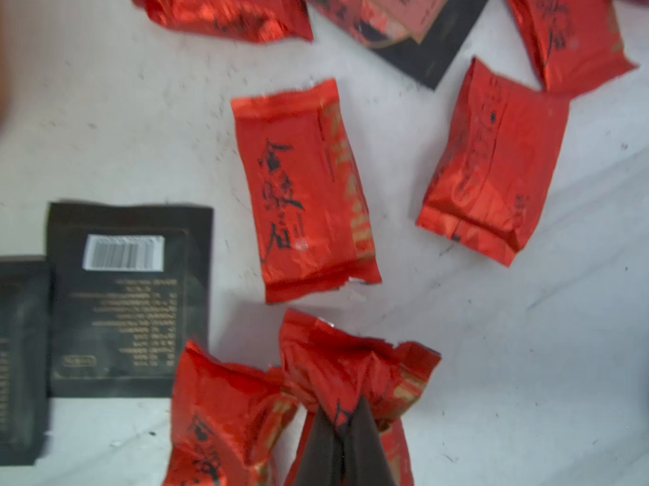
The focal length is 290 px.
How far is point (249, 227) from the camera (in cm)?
15.6
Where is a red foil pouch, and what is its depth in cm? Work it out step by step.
Position in the image: (256, 16)
Opposite edges: (148, 16), (307, 16)
Span in pixels = 307 - 148 = 159 px
True span ≈ 8.2 cm
Depth = focal length * true span / span in pixels = 290 * 8.2 / 159 = 15.0 cm
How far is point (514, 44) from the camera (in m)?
0.176
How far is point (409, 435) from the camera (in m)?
0.152
